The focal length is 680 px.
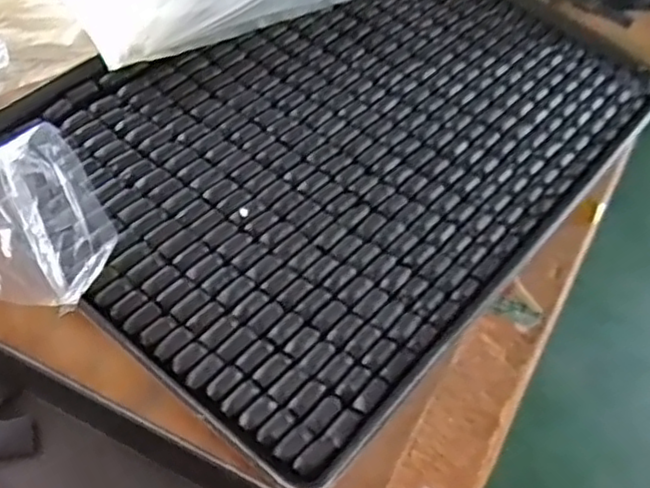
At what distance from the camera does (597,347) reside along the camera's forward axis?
1524mm

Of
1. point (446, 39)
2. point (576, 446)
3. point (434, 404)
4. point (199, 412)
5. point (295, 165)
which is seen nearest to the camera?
point (199, 412)

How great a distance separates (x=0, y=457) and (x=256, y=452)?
15.9cm

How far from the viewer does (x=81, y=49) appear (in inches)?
24.39

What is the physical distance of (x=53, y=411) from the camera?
413 millimetres

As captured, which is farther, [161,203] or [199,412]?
[161,203]

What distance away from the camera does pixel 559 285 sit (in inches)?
24.36

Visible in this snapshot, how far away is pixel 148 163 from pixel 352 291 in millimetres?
196

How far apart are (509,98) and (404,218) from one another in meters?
0.200

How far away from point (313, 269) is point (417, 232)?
10.0 cm

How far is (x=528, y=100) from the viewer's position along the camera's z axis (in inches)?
27.62

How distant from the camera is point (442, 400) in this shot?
1.671 ft

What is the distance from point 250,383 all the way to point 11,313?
0.601ft

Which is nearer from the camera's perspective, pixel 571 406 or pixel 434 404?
pixel 434 404

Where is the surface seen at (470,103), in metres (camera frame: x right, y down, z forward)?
(0.131, -0.129, 0.675)

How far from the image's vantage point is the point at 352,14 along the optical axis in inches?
28.56

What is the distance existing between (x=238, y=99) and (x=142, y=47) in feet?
0.311

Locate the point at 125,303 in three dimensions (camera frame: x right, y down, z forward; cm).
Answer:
(-14.2, 4.2, 46.9)

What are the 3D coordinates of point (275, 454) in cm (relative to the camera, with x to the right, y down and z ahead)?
(-3.1, 13.4, 42.3)

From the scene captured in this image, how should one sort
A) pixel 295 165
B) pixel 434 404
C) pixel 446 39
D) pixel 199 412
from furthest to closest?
1. pixel 446 39
2. pixel 295 165
3. pixel 434 404
4. pixel 199 412

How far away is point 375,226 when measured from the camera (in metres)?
0.561

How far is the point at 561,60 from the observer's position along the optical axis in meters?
0.748

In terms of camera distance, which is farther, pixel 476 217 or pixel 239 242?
pixel 476 217
